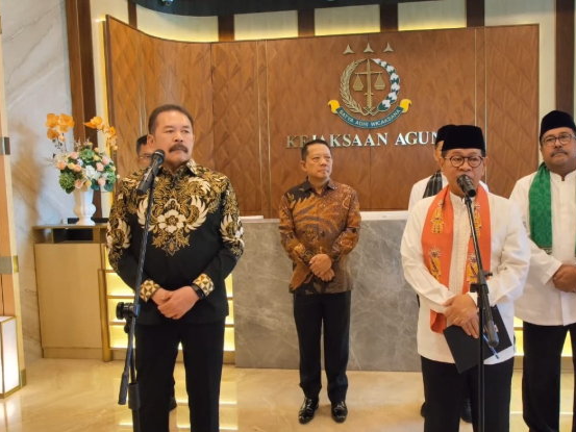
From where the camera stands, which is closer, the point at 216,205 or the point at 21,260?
the point at 216,205

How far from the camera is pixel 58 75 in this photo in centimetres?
469

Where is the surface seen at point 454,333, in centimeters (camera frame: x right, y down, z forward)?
(59, 42, 177)

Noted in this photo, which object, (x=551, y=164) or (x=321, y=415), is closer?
(x=551, y=164)

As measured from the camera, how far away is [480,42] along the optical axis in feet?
18.4

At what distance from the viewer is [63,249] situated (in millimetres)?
4233

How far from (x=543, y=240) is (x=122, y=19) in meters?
4.87

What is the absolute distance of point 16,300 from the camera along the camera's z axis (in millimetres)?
3595

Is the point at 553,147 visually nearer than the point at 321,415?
Yes

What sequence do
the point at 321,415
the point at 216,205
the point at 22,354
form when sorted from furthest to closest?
1. the point at 22,354
2. the point at 321,415
3. the point at 216,205

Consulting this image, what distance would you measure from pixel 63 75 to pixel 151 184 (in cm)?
369

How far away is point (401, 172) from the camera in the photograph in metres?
5.97

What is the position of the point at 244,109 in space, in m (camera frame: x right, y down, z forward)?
(-0.52, -1.30, 6.31)

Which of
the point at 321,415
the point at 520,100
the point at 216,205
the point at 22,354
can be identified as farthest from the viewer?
the point at 520,100

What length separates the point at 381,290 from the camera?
3.55m

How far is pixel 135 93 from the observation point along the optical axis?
18.2 ft

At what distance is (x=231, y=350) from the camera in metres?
3.93

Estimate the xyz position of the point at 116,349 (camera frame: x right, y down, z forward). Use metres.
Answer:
(-1.35, 1.05, 4.16)

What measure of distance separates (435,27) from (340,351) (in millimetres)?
4365

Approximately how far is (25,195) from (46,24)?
1.49 m

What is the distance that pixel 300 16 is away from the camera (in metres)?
6.15

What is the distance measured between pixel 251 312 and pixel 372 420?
126 centimetres

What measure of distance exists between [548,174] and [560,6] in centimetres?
408
